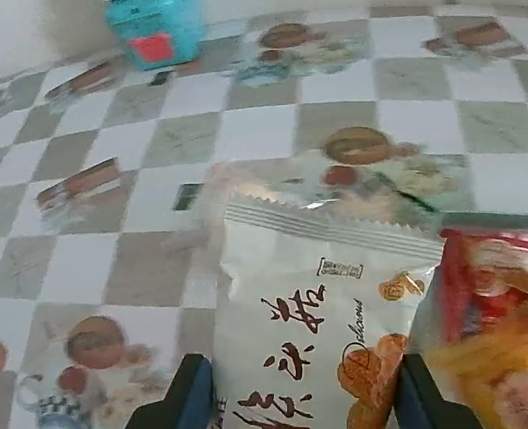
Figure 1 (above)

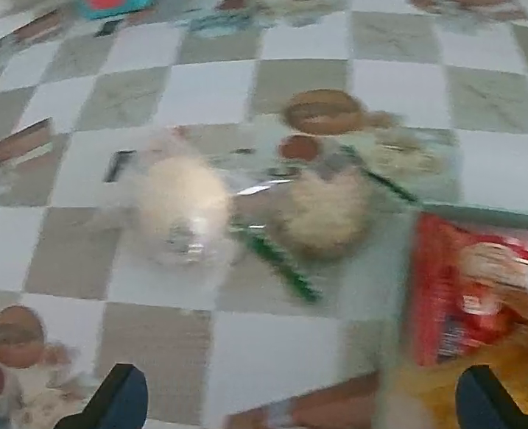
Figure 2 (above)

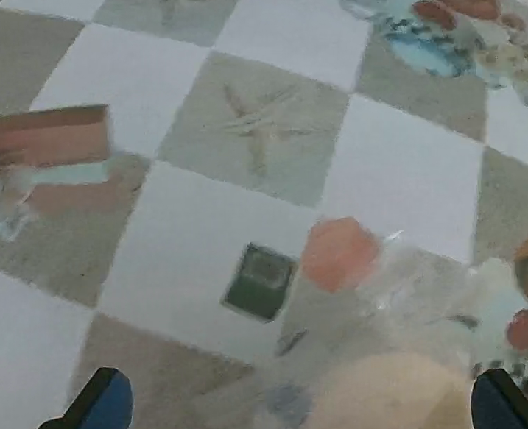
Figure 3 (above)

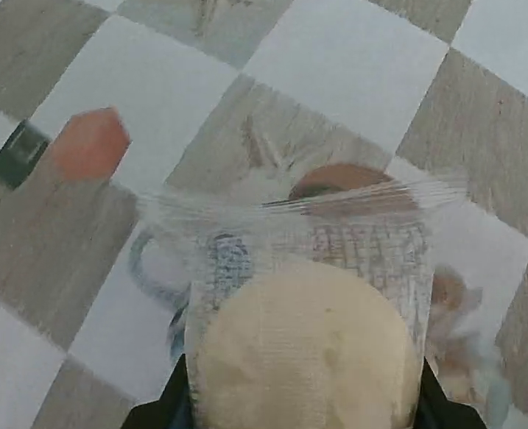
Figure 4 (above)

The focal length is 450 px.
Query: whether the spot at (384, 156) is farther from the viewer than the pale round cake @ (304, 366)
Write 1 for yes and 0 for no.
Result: 1
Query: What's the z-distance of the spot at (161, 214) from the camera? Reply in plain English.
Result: About 162 mm from the camera.
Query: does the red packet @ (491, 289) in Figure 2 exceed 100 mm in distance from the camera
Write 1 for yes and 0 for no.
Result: 1
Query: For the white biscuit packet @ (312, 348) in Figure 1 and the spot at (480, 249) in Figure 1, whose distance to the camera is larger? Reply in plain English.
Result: Farther: the spot at (480, 249) in Figure 1
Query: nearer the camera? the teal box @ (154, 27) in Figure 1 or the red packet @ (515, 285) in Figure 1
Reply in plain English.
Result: Should be the red packet.
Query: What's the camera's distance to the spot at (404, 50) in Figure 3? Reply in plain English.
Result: About 206 mm.
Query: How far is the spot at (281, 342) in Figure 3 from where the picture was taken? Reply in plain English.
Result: I'd say 154 mm.
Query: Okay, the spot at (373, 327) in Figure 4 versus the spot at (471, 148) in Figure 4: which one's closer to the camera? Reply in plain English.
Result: Going with the spot at (373, 327) in Figure 4.
